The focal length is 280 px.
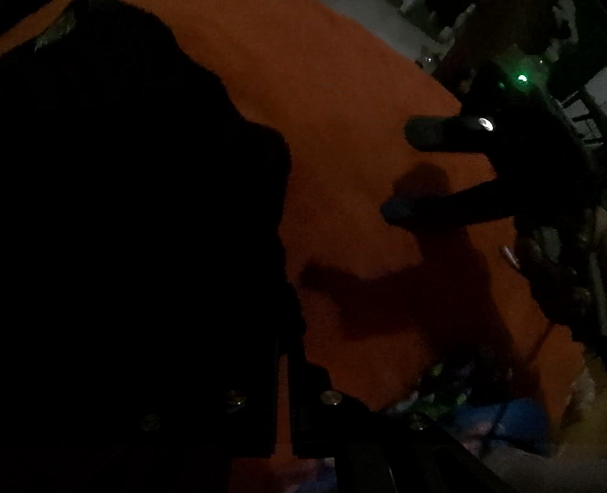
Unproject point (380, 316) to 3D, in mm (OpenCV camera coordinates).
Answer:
(58, 51, 196)

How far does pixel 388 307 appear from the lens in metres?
0.200

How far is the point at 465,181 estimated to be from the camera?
0.277 metres

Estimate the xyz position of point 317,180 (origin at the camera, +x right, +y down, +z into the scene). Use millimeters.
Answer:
(11, -51, 208)

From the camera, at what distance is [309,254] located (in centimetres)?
19.1

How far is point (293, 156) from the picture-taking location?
207 millimetres

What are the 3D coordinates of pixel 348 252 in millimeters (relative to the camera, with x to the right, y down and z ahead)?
(32, 4, 201)

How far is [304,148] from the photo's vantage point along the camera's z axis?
21.2 cm

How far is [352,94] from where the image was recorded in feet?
0.815

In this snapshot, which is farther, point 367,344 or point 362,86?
point 362,86

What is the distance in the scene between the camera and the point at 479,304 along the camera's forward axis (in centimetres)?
23.5

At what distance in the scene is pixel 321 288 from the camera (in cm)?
18.7

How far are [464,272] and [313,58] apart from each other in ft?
0.871

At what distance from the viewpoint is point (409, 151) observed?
0.826 ft

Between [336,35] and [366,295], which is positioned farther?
[336,35]

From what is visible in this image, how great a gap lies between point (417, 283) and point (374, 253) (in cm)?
4.6

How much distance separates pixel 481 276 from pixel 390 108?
0.198m

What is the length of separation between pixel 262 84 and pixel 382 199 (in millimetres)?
144

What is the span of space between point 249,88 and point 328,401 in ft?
0.772

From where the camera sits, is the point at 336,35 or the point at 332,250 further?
the point at 336,35

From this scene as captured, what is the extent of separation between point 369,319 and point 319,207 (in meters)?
0.089
